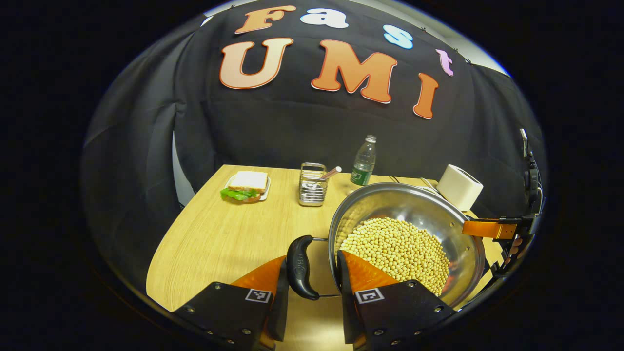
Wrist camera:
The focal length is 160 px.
Q: How far is the surface at (384, 86) away from the surface at (389, 106)?
A: ~11.5 centimeters
Q: Say the depth of the surface at (398, 149).
A: ~71.5 centimeters
Q: Camera-to-surface at (283, 189) range?
A: ~51.7 centimeters
Q: What's the z-distance of the surface at (397, 120) from the camera?
A: ~63.5 centimeters
Q: What's the z-distance of the surface at (384, 86) from the camera?
A: ~54.6 centimeters
Q: is the camera less than 100 centimeters away from the surface at (389, 106)
A: Yes
Q: What is the depth value of the surface at (431, 114)?
A: ~60.7 centimeters
